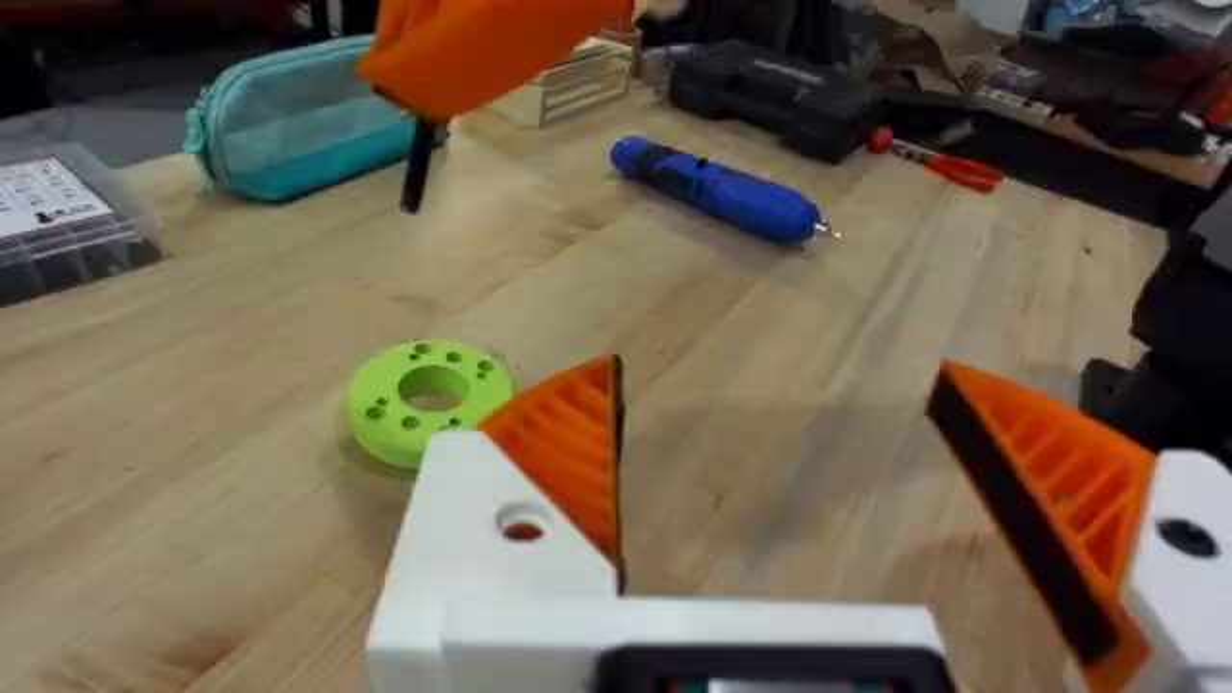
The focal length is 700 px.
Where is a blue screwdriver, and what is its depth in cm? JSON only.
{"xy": [763, 208], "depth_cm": 61.3}
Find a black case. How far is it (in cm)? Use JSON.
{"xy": [763, 87], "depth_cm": 82.3}
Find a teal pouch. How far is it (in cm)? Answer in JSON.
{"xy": [293, 126], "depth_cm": 55.0}
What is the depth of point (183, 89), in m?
1.730
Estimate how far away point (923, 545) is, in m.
0.377
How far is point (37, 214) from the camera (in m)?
0.425
